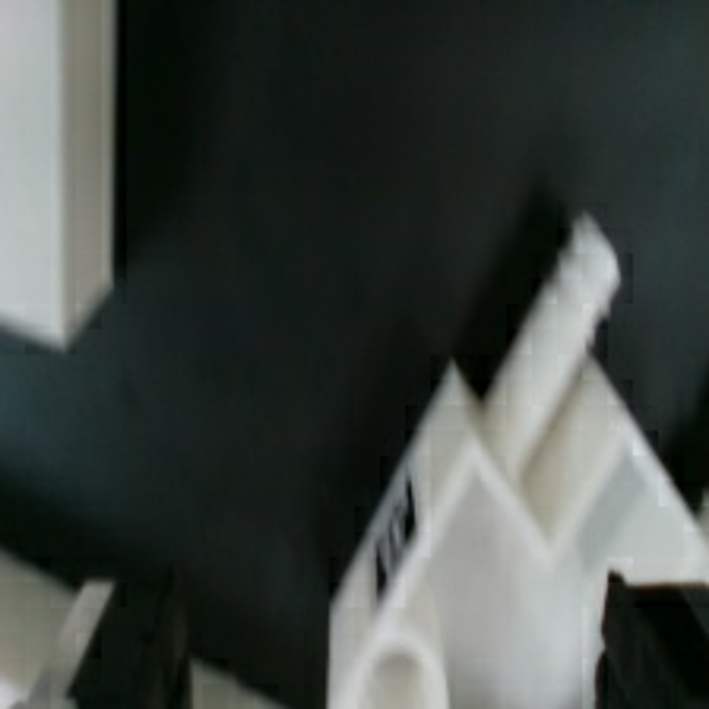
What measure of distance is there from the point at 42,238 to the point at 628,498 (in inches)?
7.47

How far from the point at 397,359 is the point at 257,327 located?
1.89 inches

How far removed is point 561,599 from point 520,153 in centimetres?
9.5

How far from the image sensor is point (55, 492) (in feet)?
0.596

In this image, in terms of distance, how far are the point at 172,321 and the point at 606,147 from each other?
14.4 centimetres

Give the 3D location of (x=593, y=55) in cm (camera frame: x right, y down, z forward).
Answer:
(7.1, -5.0, 15.2)

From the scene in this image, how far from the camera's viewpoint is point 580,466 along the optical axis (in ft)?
0.497

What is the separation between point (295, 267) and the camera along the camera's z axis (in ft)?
0.543

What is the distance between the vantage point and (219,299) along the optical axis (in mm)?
168

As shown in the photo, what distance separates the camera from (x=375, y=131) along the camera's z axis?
15.7 cm

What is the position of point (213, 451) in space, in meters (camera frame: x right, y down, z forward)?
(-0.052, 0.021, 0.179)

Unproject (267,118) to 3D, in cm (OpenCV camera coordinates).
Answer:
(-2.9, -4.0, 15.6)

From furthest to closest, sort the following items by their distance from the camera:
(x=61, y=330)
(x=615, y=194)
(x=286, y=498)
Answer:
1. (x=286, y=498)
2. (x=615, y=194)
3. (x=61, y=330)

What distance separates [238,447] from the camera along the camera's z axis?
0.178 meters

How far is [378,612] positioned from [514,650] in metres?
0.065

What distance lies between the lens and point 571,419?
16.0 centimetres

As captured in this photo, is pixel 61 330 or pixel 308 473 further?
pixel 308 473

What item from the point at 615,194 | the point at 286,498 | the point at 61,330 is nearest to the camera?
the point at 61,330

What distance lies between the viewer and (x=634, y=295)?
0.548 ft

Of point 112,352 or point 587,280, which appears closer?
point 587,280

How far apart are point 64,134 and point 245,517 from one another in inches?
3.64

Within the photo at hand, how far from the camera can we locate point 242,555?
7.37 inches

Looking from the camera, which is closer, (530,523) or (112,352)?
(530,523)
